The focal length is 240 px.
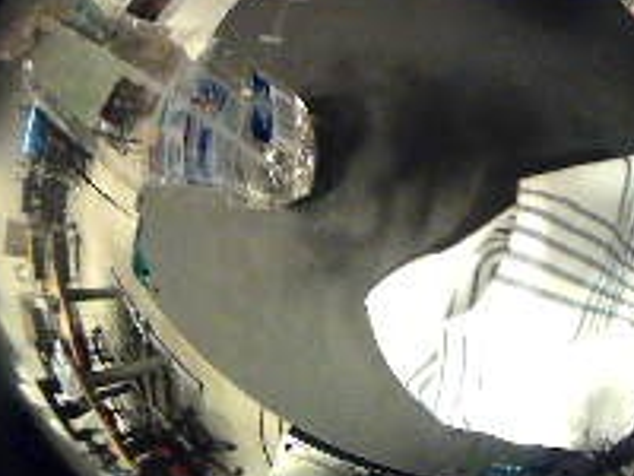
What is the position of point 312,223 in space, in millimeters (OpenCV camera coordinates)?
(-4, -12, 213)

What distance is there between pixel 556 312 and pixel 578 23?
307 mm

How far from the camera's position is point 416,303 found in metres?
0.152

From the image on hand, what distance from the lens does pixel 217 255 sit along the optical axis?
10.49 inches

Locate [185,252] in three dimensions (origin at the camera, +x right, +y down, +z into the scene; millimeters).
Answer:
(-163, 23, 293)

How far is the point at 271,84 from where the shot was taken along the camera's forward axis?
0.151 metres

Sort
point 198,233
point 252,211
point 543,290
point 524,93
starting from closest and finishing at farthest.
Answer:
point 543,290, point 524,93, point 252,211, point 198,233

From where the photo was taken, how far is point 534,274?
0.072 m

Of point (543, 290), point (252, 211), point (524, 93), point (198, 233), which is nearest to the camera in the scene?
point (543, 290)

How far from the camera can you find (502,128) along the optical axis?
13.6cm

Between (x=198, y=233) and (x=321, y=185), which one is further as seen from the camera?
(x=198, y=233)

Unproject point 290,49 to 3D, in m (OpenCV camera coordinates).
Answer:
(-0.046, -0.209, 0.227)

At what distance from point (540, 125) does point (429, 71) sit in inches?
4.41

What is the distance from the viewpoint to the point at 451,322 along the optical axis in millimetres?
111

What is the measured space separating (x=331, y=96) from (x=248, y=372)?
0.980 ft

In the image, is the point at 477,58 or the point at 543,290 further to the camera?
the point at 477,58

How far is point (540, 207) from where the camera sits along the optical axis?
72 mm

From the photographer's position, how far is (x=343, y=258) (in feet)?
0.661

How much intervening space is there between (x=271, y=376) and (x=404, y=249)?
191mm

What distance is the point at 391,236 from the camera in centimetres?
18.3

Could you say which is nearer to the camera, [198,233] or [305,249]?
[305,249]

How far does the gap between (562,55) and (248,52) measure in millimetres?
370

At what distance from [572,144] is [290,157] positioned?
0.232 m
